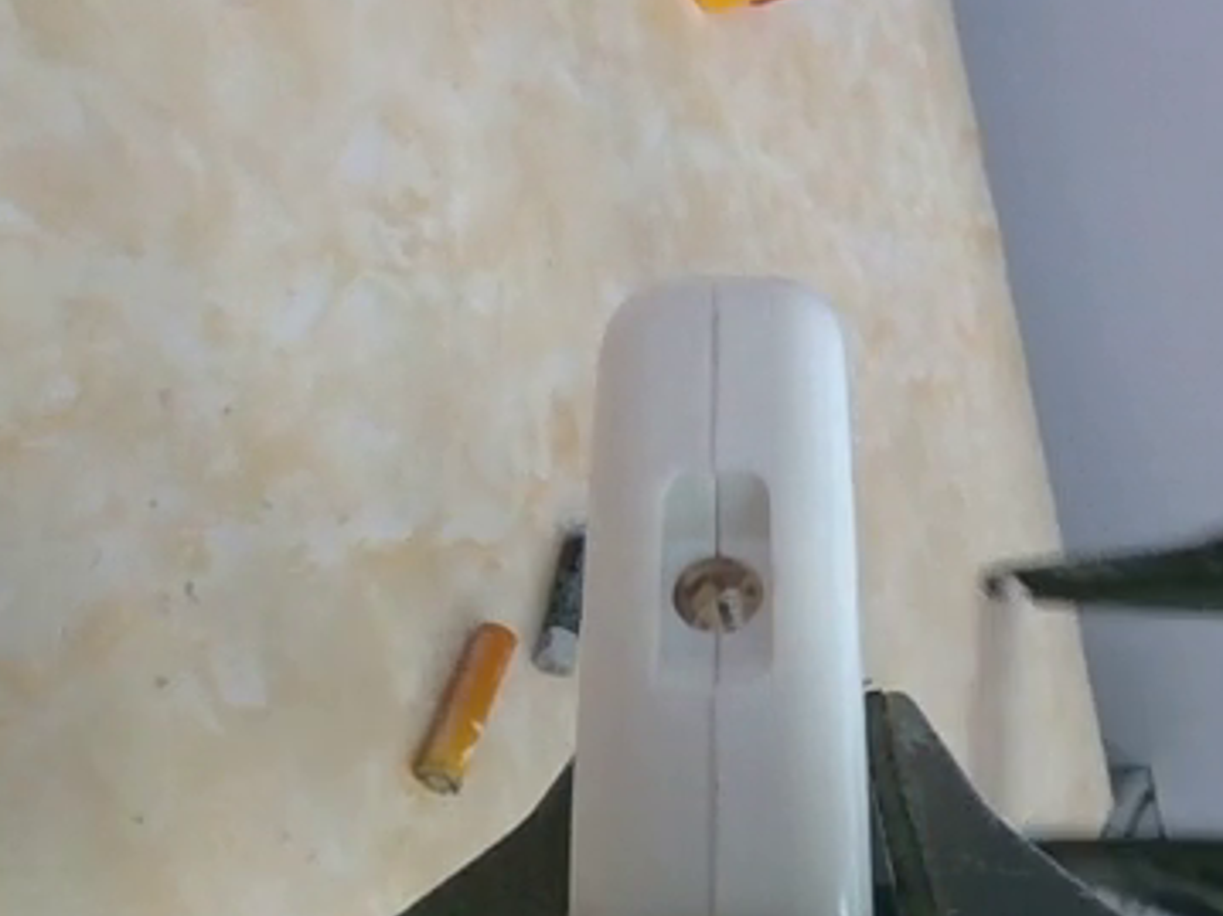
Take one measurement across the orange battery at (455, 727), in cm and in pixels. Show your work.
True size ≈ 4.4 cm
Edge pixels: (430, 791), (498, 624)
Apparent size = √((498 − 430)² + (791 − 624)²) = 180 px
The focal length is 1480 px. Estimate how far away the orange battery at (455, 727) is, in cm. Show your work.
Depth = focal length × true size ÷ apparent size = 1480 × 4.4 ÷ 180 = 36.2 cm
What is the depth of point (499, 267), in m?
0.394
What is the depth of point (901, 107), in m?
0.679
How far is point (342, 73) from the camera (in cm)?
35.0
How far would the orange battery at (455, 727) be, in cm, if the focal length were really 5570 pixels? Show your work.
Depth = focal length × true size ÷ apparent size = 5570 × 4.4 ÷ 180 = 136.2 cm
